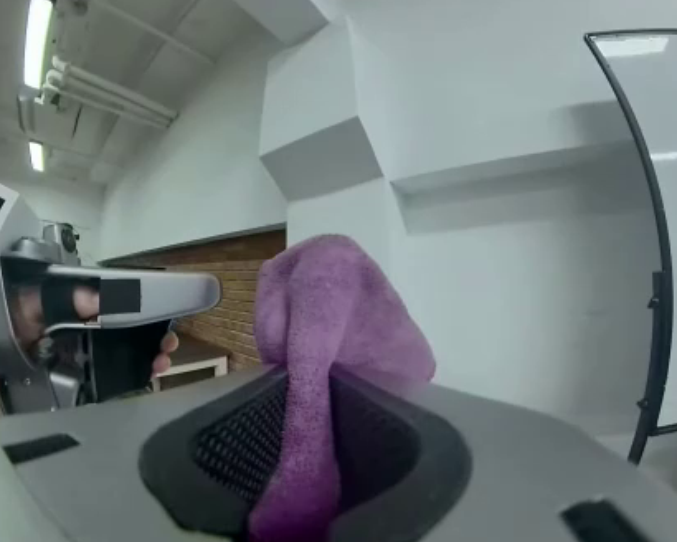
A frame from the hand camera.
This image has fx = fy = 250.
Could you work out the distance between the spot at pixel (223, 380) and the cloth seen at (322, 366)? ~4.0 centimeters
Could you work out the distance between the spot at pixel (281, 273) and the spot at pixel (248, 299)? ~130.4 centimeters
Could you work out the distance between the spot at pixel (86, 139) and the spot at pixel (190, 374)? ~389.7 centimeters
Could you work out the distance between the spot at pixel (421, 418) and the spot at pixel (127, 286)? ~14.7 centimeters
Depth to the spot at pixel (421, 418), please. ~6.7 centimeters
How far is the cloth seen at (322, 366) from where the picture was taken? ~10.3 centimeters
